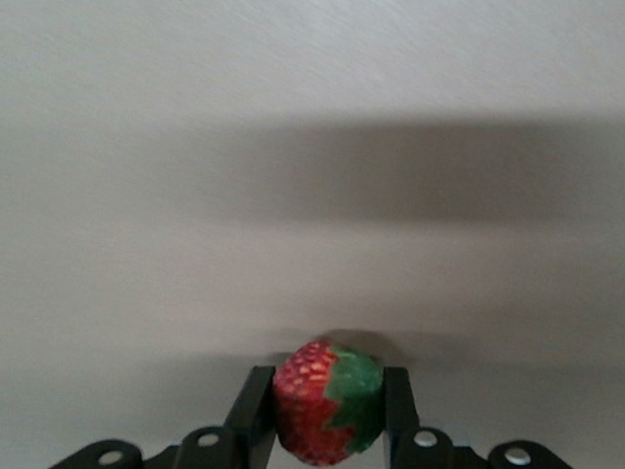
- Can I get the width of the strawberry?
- Approx. 29 millimetres.
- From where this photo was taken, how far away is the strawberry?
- Approx. 134 millimetres.
